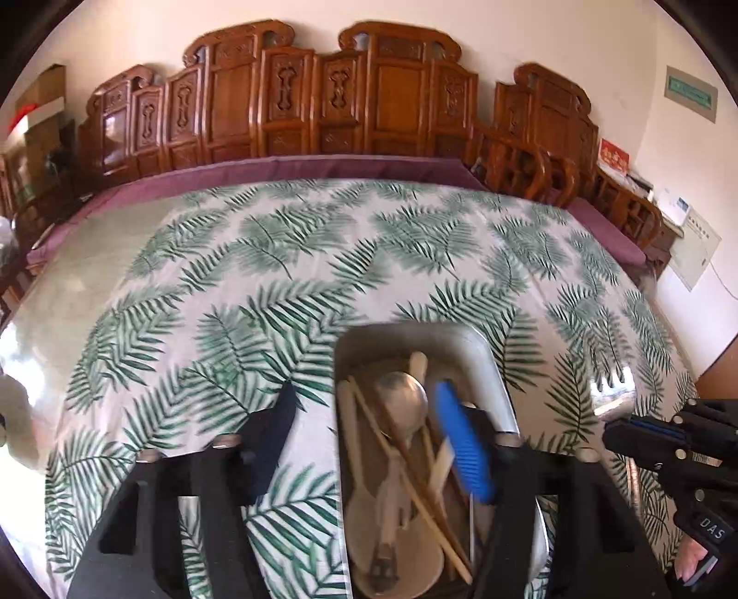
**Question:** Estimate how far from the lens the metal spoon located at [400, 396] is. Roughly is fine.
**Answer:** 8 inches.

**Question:** Camera-to-grey utensil tray located at [489, 364] range? Roughly is fine.
**Answer:** 8 inches.

**Question:** Which one's nearer, the spot at pixel [580, 203] or the spot at pixel [407, 400]?
**Answer:** The spot at pixel [407, 400].

**Question:** In terms of depth, which comes first from the camera: the spot at pixel [432, 229] or the spot at pixel [339, 265]?
**Answer:** The spot at pixel [339, 265].

**Question:** I'd like the distance from the camera to the spot at pixel [586, 180]. Roughly is fine.
**Answer:** 43 inches.

**Question:** Please verify whether the lens is less than 22 inches from the spot at pixel [604, 341].
**Answer:** Yes.

**Question:** From this vantage point, how far off is the spot at pixel [416, 258]? Roughly is fine.
**Answer:** 15 inches.

**Question:** Estimate, in the real 3D scene, the distance from the spot at pixel [416, 258] to the grey utensil tray located at [489, 364]. Roughly is fine.
**Answer:** 8 inches.

